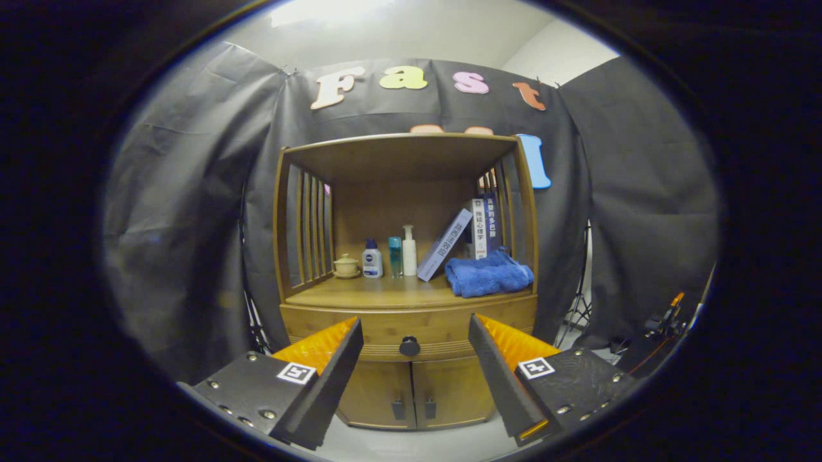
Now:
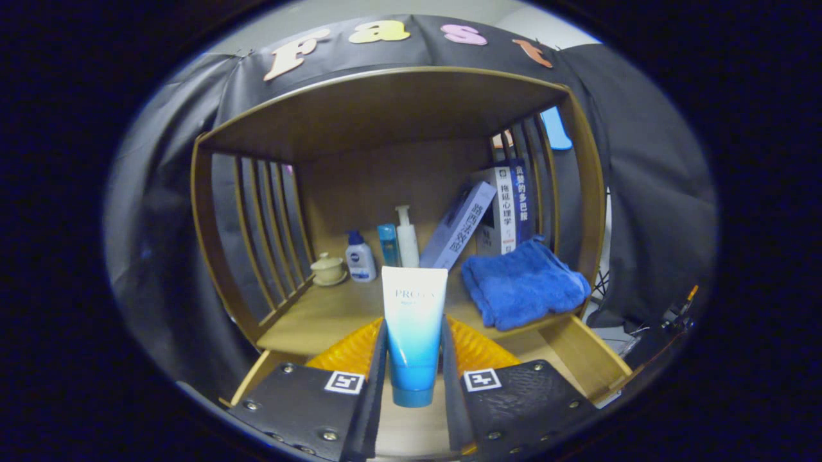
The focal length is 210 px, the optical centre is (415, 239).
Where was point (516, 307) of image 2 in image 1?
[474, 278]
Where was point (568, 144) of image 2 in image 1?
[545, 184]
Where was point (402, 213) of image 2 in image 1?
[407, 231]
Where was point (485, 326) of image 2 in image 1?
[455, 296]
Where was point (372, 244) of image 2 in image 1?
[382, 251]
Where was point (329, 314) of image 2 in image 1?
[346, 288]
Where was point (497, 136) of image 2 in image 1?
[481, 177]
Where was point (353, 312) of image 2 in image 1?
[364, 288]
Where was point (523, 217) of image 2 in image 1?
[491, 234]
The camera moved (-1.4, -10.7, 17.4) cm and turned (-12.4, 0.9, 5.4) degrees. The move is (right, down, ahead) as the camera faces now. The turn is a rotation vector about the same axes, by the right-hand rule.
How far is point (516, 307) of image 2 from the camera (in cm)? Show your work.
Same point in image 1: (474, 278)
Lens distortion: too large to triangulate
Depth by eye ≈ 22.9 cm
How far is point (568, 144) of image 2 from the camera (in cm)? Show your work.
Same point in image 1: (545, 184)
Lens distortion: too large to triangulate
Depth by eye ≈ 52.2 cm
